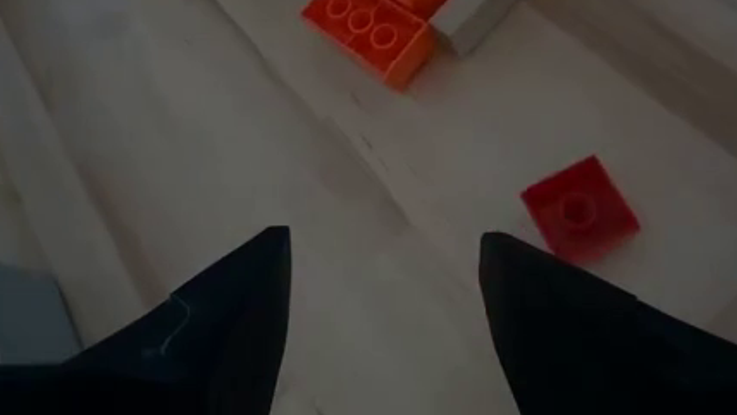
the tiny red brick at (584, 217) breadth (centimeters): 3.1
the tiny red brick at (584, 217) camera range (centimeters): 20.9
